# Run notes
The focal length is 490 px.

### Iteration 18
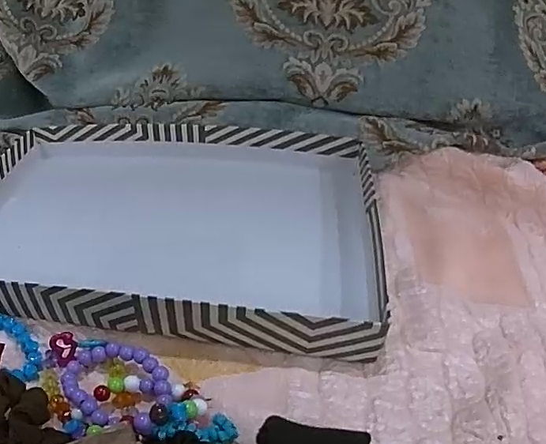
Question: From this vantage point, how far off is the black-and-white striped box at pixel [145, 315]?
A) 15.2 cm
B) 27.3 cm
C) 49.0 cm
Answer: B

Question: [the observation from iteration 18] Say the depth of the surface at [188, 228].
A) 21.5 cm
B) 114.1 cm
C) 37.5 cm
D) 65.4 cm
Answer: C

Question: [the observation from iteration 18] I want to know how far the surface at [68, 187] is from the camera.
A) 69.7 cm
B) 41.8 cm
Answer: B


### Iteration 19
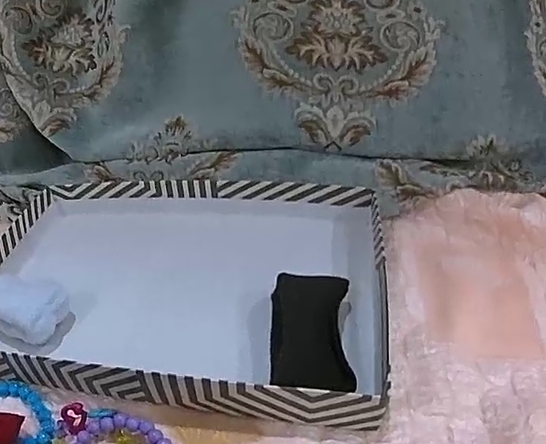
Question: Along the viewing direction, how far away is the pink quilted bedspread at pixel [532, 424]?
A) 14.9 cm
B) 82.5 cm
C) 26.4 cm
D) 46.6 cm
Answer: C

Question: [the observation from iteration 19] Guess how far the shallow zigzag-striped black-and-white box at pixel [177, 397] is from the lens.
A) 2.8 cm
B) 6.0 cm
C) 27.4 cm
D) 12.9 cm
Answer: C


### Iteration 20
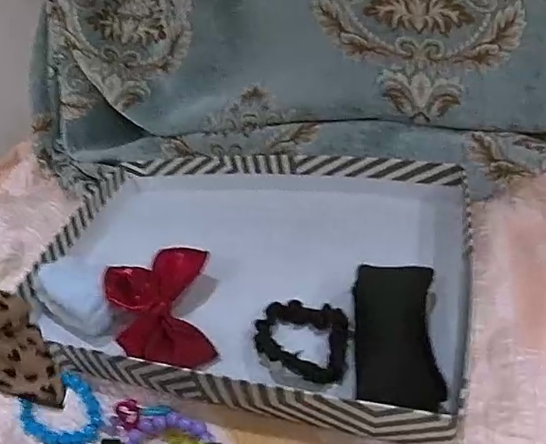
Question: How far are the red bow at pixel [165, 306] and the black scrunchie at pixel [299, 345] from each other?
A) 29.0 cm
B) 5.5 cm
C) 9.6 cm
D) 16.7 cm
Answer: C

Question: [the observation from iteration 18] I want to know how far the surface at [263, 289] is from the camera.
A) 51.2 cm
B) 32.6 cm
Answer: B

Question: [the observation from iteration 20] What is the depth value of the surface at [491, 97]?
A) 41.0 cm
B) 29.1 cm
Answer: A


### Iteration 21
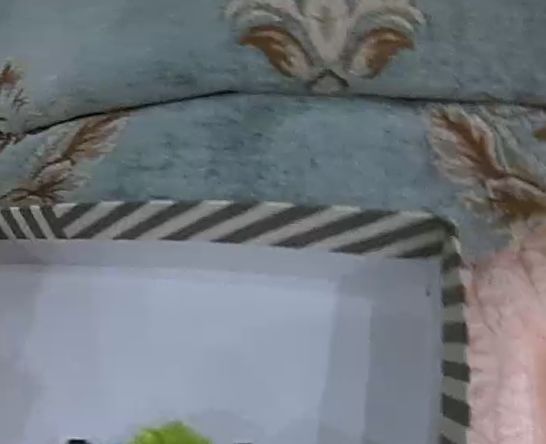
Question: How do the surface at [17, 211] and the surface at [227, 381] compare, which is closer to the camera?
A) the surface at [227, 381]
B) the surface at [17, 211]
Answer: A

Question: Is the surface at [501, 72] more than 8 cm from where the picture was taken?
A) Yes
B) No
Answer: A

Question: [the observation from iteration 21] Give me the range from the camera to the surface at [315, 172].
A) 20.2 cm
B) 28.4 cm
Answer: A

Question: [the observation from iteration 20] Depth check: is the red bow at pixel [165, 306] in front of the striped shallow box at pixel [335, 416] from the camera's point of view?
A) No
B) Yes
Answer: A

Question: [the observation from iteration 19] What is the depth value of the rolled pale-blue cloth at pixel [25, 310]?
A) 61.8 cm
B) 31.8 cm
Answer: B

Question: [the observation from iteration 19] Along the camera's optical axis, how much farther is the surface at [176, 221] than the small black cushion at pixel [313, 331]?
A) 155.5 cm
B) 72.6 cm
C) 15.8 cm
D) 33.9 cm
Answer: C

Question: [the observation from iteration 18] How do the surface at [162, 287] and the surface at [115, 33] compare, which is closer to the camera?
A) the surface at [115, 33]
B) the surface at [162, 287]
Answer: B

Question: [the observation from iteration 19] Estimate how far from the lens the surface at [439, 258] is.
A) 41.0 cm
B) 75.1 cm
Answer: A

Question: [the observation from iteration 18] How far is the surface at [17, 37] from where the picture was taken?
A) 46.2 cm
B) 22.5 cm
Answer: A

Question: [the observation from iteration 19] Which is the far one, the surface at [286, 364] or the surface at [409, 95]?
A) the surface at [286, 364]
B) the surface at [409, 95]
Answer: B

